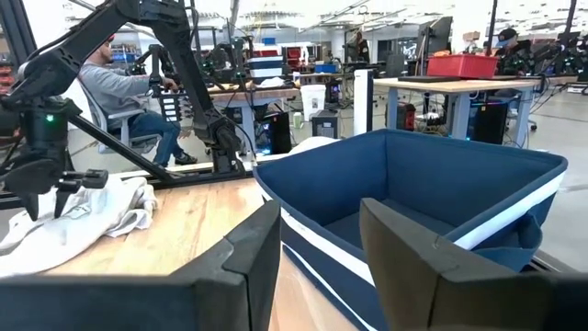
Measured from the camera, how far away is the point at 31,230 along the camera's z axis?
0.520 m

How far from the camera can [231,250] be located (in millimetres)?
66

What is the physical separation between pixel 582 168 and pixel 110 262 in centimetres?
338.6

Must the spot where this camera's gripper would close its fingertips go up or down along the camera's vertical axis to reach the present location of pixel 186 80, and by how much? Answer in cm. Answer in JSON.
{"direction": "up", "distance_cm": 20.4}

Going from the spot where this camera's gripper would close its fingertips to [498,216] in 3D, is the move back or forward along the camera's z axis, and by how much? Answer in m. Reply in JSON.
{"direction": "forward", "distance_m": 0.139}

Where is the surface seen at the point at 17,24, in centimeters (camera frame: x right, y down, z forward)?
(-54.5, -27.8, 58.3)

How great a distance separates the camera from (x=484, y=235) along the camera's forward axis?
25.0 cm

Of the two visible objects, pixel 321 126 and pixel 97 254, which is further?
pixel 321 126

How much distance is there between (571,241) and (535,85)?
153.9 centimetres

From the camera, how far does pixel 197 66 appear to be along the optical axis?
0.649m

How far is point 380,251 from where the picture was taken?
0.086 m

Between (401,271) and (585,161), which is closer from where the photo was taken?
(401,271)

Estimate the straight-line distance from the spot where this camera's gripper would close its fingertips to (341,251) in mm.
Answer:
159

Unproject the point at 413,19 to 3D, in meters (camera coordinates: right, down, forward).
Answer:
(1.817, -2.203, 4.466)

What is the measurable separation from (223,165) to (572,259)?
69.81 inches

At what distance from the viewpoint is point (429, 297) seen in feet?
0.203

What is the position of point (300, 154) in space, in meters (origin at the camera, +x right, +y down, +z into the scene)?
(0.011, -0.016, 0.463)

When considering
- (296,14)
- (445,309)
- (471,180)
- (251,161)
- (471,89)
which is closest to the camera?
(445,309)

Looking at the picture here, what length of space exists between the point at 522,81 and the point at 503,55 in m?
0.622

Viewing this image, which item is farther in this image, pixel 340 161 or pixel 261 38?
pixel 261 38

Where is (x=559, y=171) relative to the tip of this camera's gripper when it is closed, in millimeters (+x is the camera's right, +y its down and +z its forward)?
(256, -12, 185)

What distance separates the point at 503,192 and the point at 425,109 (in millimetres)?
3861

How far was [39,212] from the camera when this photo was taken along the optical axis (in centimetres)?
51.7

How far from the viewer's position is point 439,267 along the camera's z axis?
2.38 inches

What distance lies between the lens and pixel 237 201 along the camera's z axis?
61.7cm

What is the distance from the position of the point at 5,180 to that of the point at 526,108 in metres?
3.586

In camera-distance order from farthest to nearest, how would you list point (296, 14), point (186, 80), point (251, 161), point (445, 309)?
1. point (296, 14)
2. point (251, 161)
3. point (186, 80)
4. point (445, 309)
